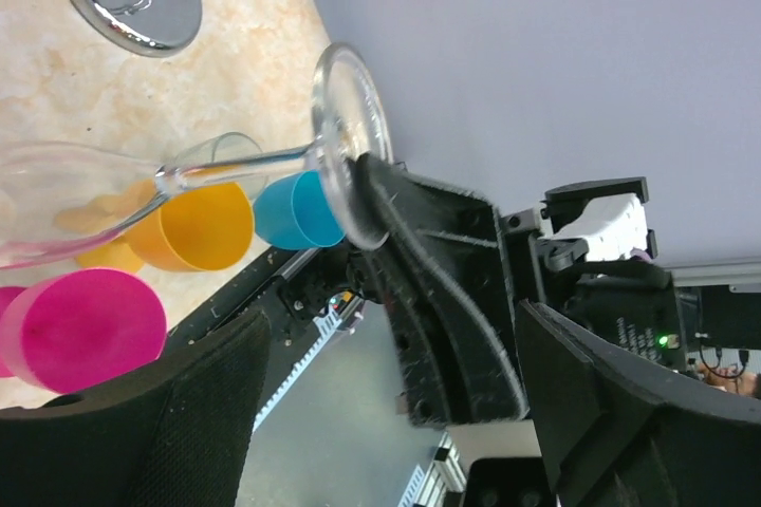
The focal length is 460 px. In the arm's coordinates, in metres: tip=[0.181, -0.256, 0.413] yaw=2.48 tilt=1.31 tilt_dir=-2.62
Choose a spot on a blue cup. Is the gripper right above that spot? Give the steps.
Blue cup: pixel (296, 224)
Going straight down, the gripper lands at: (3, 343)
Error right in the picture ≈ 0.161 m
Error up in the picture ≈ 0.114 m
Picture right, in the arm's axes = (cos(yaw), sin(yaw)) = (cos(2.48), sin(2.48)) = (-0.789, 0.614)
Picture up, in the arm's axes = (-sin(yaw), cos(yaw)) = (-0.614, -0.789)
Move = error right × picture right + error up × picture up = 0.161 × (-0.789, 0.614) + 0.114 × (-0.614, -0.789) = (-0.197, 0.009) m
Target = tip + move = (0.181, -0.256) + (-0.197, 0.009) = (-0.016, -0.247) m
Distance to move = √((-0.197)² + 0.009²) = 0.197 m
Lined up (within 0.02 m)? 0.197 ≥ 0.02, so no
